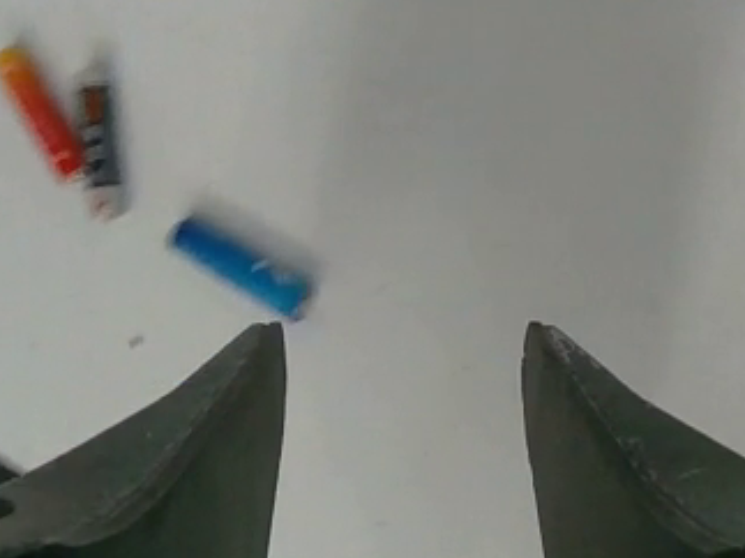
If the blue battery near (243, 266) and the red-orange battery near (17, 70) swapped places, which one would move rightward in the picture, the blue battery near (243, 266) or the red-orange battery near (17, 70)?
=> the red-orange battery
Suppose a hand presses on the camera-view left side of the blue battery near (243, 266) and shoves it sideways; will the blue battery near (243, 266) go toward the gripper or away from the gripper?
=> toward the gripper
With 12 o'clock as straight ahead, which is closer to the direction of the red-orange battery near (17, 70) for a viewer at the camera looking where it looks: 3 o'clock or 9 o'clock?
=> 9 o'clock
